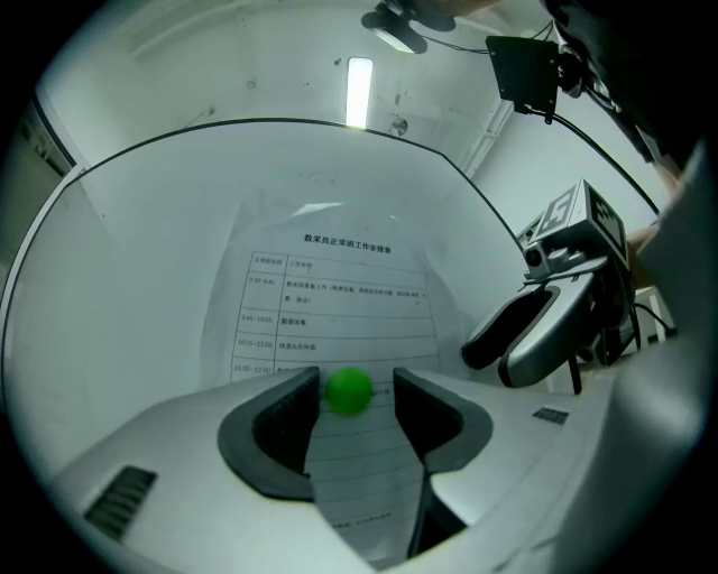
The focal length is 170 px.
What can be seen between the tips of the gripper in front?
A small green ball-like object

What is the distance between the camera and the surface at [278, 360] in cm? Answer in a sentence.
It's 9.7 cm away.

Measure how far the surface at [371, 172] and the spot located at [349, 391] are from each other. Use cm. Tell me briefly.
Just about 26.6 cm.

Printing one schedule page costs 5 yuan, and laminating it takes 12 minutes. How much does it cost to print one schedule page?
5 yuan

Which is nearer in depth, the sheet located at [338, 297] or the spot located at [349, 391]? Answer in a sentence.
It looks like the spot located at [349, 391] is nearer.

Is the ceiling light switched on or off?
The ceiling light is switched on.

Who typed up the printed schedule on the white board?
The photo can't show who typed it up.

